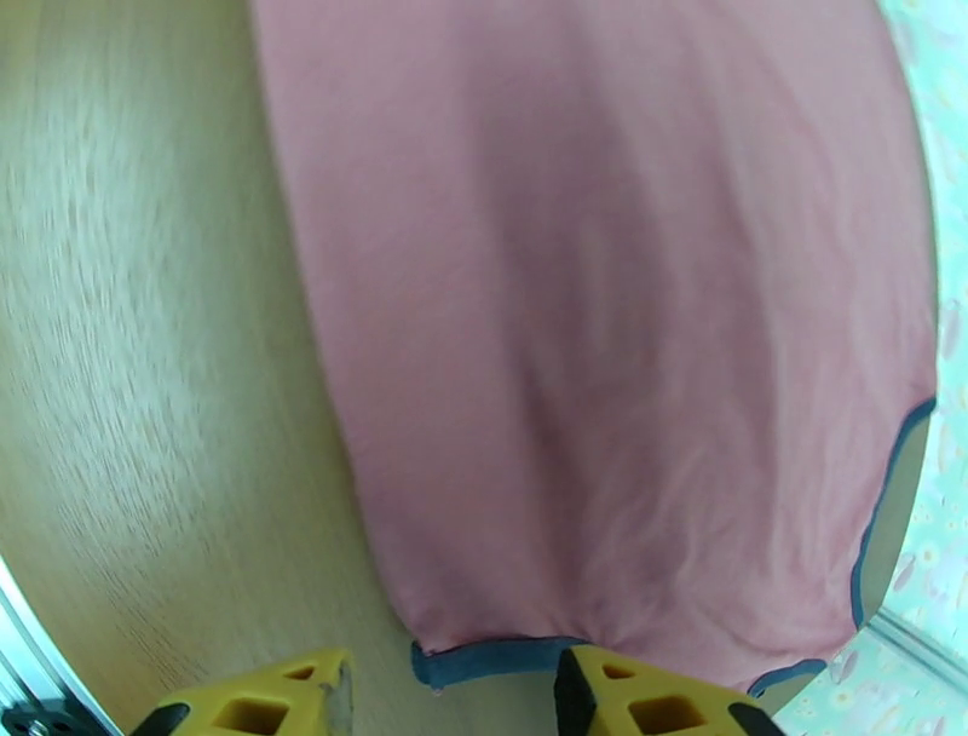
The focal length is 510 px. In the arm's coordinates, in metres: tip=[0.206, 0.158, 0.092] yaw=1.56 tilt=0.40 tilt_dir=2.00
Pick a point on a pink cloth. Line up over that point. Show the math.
Pink cloth: at (612, 241)
Going straight down, the gripper lands at: (387, 486)
Gap right in the picture ~ 0.082 m
Gap up in the picture ~ 0.077 m
Picture right, in the arm's axes = (cos(yaw), sin(yaw)) = (cos(1.56), sin(1.56)) = (0.011, 1.000)
Picture up, in the arm's axes = (-sin(yaw), cos(yaw)) = (-1.000, 0.011)
Move = gap right * picture right + gap up * picture up = 0.082 * (0.011, 1.000) + 0.077 * (-1.000, 0.011) = (-0.076, 0.083) m
New position = tip + move = (0.206, 0.158) + (-0.076, 0.083) = (0.130, 0.241) m
Distance to move = sqrt((-0.076)**2 + 0.083**2) = 0.113 m
Lined up to begin with (within 0.02 m)? 0.113 >= 0.02, so no
